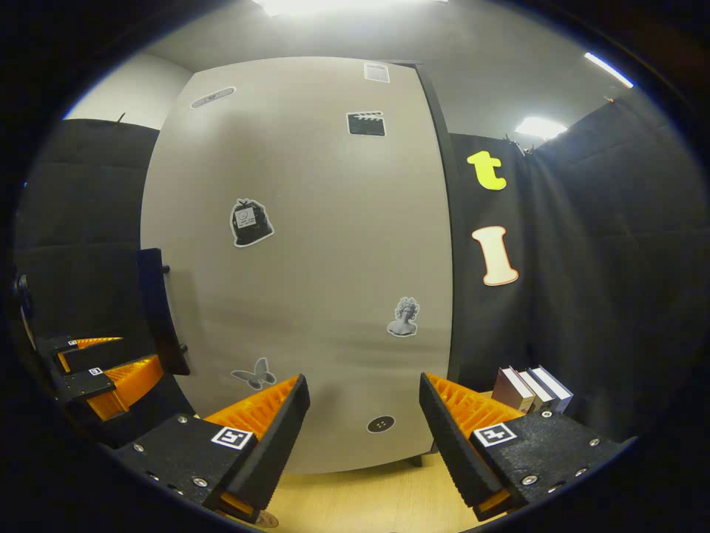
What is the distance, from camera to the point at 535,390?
301 millimetres

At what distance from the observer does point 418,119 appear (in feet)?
0.883

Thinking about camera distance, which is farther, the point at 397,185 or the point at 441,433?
the point at 397,185

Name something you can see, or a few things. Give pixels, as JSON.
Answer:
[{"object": "door", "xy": [302, 259]}, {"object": "handle", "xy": [161, 311]}]

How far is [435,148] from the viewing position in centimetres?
27.6

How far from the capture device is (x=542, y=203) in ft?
2.689

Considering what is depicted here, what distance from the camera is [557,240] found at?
2.386 feet

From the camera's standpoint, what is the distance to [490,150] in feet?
3.403

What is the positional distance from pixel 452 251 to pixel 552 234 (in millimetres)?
890

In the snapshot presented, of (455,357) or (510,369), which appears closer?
(455,357)

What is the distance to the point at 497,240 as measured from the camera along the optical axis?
0.902 meters

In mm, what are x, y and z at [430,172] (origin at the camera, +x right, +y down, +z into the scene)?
(98, -141, 277)

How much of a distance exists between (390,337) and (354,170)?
237mm

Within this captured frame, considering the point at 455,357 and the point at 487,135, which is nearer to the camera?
the point at 455,357

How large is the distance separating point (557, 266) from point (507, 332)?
388 mm

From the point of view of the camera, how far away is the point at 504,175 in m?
0.979

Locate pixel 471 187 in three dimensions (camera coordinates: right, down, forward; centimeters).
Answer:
(57.9, -45.3, 101.2)

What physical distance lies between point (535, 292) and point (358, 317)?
0.927 metres
